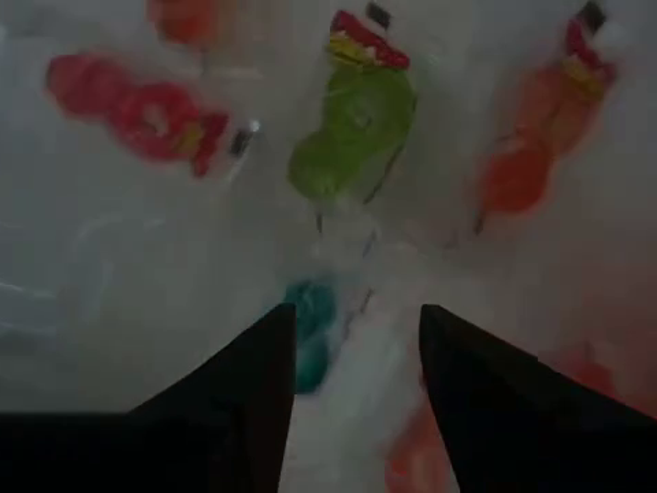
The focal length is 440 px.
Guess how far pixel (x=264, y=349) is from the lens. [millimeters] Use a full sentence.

The depth of pixel (x=264, y=349) is 78 mm.

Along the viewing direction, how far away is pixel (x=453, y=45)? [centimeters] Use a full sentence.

Relative to the camera, pixel (x=453, y=45) sits at a depth of 12.4 cm.

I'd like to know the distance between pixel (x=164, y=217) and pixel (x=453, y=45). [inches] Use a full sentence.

A straight line from pixel (x=164, y=217) to pixel (x=453, y=45) would be 3.9 in long.

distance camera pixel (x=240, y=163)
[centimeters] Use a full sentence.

Pixel (x=240, y=163) is at a depth of 13.5 cm.

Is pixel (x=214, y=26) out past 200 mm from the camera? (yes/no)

No

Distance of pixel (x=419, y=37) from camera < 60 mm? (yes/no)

No

